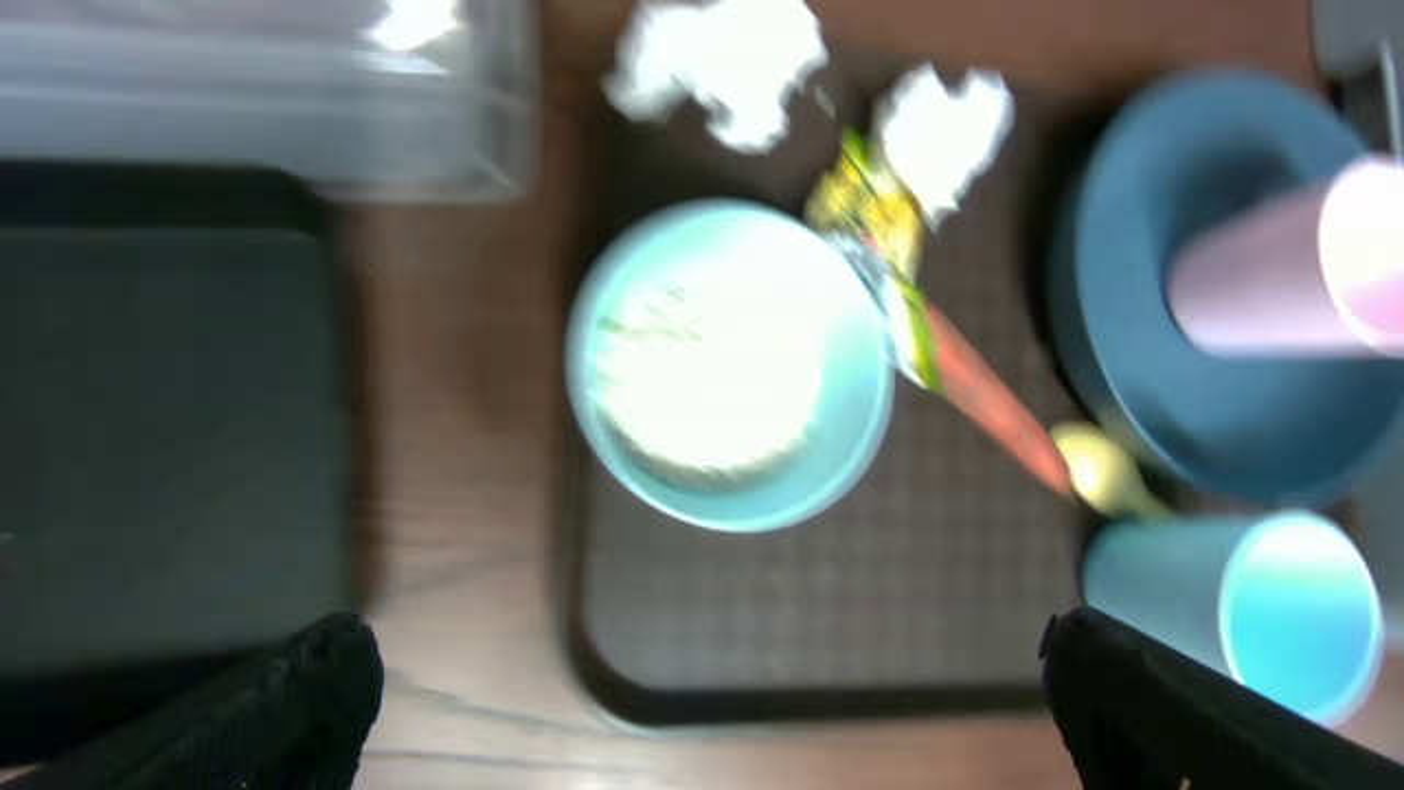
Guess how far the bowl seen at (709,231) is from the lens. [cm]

27.4

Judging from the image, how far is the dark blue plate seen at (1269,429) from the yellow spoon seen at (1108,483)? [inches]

3.9

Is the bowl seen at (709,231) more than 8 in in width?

no

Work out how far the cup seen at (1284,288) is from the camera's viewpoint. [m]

0.296

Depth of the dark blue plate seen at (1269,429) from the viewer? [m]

0.358

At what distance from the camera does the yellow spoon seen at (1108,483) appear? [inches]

13.3

